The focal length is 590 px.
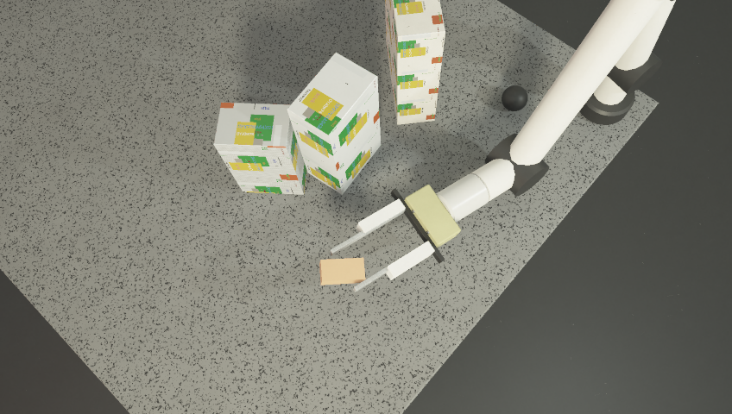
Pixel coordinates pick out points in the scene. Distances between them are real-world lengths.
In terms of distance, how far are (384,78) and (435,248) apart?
331 mm

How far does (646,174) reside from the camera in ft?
5.940

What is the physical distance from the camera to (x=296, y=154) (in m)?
0.814

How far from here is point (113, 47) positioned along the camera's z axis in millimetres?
1005

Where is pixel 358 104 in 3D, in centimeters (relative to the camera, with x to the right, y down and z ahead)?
(-0.9, -12.8, 73.7)

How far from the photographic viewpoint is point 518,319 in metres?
1.668

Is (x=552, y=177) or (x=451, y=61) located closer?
(x=552, y=177)

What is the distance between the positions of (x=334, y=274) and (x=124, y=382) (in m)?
0.335

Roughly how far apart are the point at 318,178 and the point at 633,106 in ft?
1.645

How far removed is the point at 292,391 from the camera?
785mm

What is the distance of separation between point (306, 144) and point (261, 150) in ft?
0.218

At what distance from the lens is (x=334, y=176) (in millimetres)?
831

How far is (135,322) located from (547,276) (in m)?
1.227

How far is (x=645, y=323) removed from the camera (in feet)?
5.403

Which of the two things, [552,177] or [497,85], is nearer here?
[552,177]

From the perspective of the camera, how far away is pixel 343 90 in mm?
732

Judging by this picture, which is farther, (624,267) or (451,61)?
(624,267)

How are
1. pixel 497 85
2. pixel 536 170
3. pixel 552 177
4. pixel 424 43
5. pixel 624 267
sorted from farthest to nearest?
pixel 624 267
pixel 497 85
pixel 552 177
pixel 536 170
pixel 424 43

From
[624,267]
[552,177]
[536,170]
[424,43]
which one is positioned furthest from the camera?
[624,267]

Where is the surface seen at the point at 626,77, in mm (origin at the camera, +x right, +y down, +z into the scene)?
(353, -176, 796)

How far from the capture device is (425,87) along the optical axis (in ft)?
2.730

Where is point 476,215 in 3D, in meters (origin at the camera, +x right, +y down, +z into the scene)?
(0.163, 0.012, 0.863)

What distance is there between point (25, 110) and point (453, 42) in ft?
2.344
